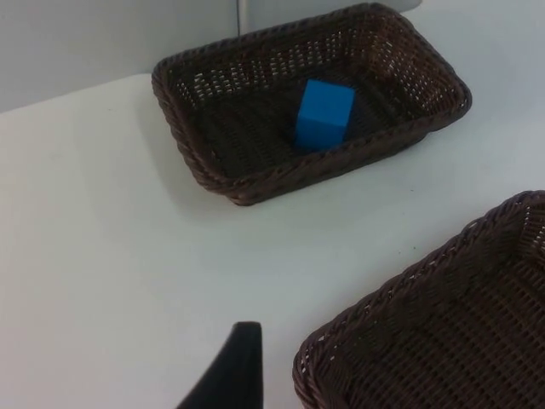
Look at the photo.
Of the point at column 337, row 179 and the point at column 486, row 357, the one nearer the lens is the point at column 486, row 357.
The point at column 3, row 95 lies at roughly 58 centimetres from the camera.
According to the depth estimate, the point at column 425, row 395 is 42 centimetres from the camera.
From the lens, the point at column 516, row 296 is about 47 centimetres away.
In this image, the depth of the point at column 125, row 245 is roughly 50 centimetres.
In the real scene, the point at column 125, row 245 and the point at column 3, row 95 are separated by 24 centimetres, point to point.
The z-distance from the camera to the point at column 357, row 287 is 48 centimetres.
